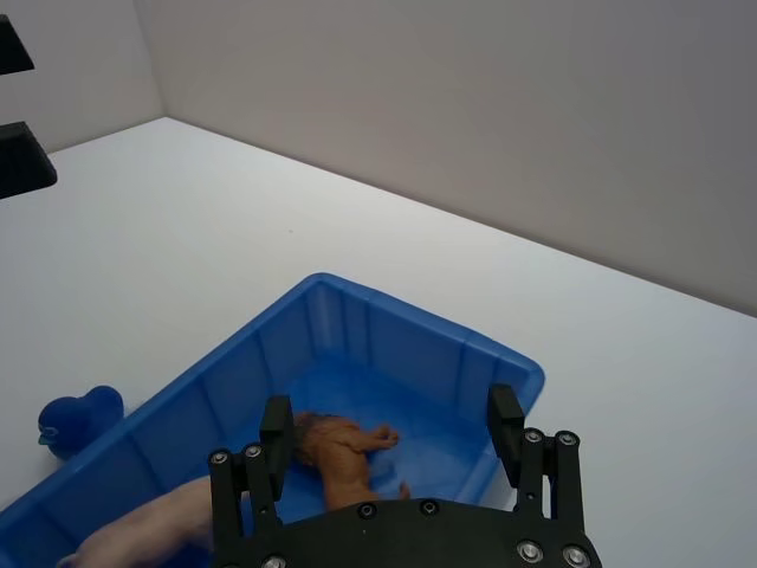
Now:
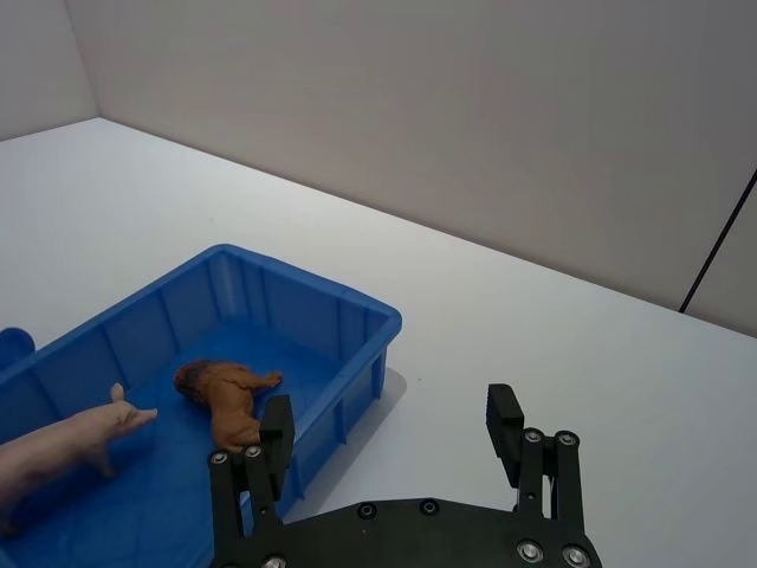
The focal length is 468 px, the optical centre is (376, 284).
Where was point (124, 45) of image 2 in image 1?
[193, 42]
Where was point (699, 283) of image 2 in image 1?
out of view
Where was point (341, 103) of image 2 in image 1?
[433, 102]
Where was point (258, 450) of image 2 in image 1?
on the gripper
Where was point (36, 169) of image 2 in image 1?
[108, 176]
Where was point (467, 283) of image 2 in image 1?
[586, 310]
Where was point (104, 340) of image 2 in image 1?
[202, 392]
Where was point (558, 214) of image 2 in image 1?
[698, 231]
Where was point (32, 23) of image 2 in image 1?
[103, 24]
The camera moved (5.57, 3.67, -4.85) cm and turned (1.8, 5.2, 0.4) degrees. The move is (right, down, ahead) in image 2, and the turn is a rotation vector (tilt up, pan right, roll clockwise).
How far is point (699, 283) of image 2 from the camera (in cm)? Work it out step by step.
Same point in image 1: out of view, so can't triangulate
Depth by eye ~ 43.5 cm
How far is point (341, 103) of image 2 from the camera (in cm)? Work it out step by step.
Same point in image 1: (433, 102)
Lens distortion: small
Without the rotation = (433, 102) rotated by (-1.8, -5.2, -0.4) degrees = (389, 120)
Disparity in x = 389 - 341 = 48 px
Pixels from centre = 389 - 376 = 13 px
Depth = (focal length * move right - pixels from centre * move ahead) / disparity = (468 * 5.57 - 13 * (-4.85)) / 48 = (2606.76 - (-63.05)) / 48 = 2669.81 / 48 = 55.6 cm
